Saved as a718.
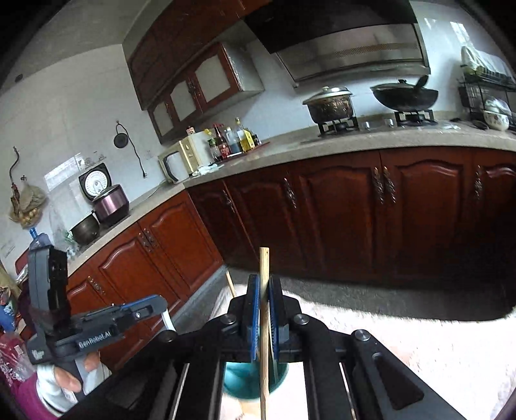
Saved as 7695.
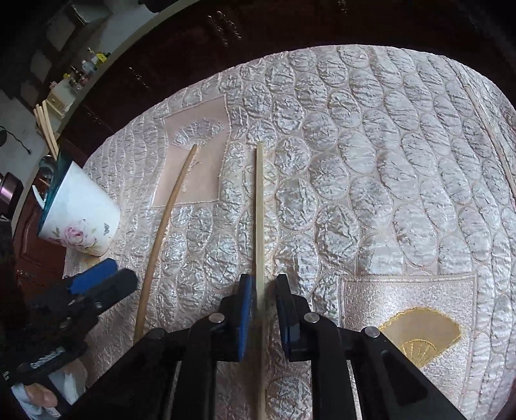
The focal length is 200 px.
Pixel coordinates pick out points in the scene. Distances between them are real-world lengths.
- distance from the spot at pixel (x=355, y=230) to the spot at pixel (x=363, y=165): 5.4 centimetres
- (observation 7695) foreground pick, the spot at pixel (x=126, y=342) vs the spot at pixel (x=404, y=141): the spot at pixel (x=404, y=141)
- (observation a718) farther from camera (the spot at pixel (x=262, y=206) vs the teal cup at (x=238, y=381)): the spot at pixel (x=262, y=206)
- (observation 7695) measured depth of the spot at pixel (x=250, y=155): 17.3 centimetres
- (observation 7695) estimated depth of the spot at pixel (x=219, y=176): 17.7 centimetres
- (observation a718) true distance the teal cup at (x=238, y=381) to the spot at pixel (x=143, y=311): 20.1 centimetres
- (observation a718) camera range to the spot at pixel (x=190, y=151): 132.9 centimetres
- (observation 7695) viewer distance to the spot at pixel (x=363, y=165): 13.1 centimetres
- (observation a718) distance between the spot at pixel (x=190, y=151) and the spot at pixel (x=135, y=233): 72.0 centimetres
